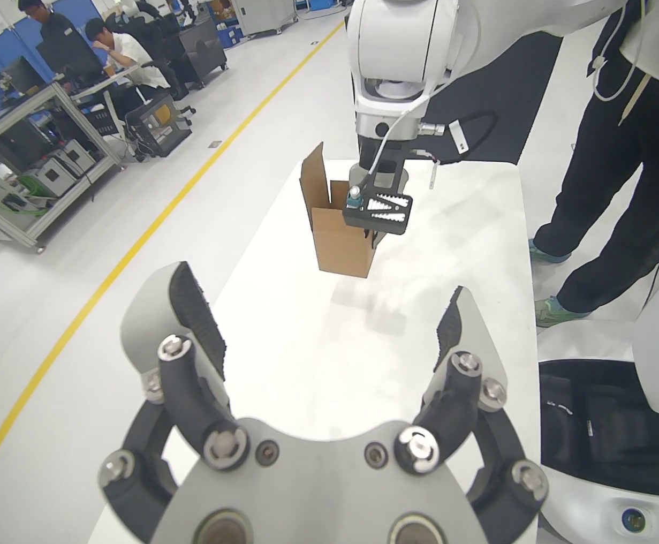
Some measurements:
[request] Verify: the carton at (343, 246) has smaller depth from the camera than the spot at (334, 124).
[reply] Yep
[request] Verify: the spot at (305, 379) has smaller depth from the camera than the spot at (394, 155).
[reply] Nope
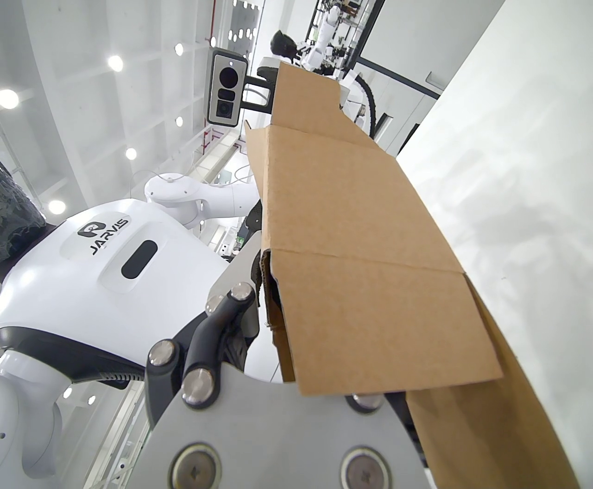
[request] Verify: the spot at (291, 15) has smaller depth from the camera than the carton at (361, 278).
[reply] Nope
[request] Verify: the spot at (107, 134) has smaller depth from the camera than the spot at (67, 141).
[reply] Nope
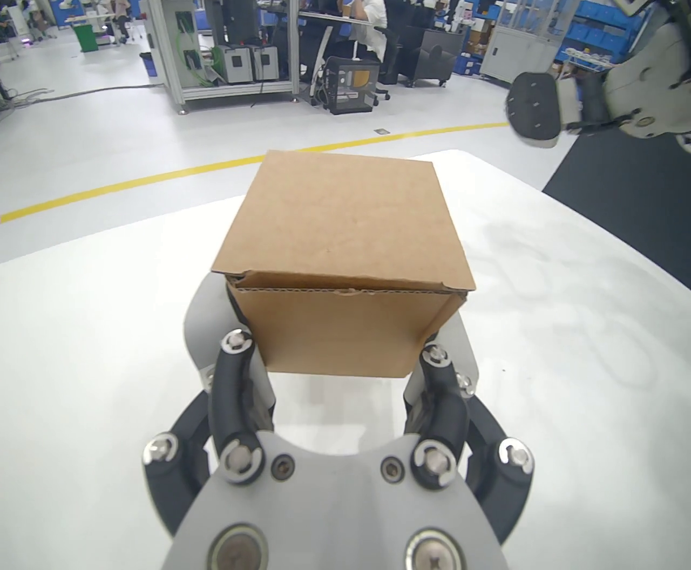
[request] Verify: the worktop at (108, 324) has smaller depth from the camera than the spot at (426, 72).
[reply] Yep
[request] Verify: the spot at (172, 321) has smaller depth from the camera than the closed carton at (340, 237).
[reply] Nope
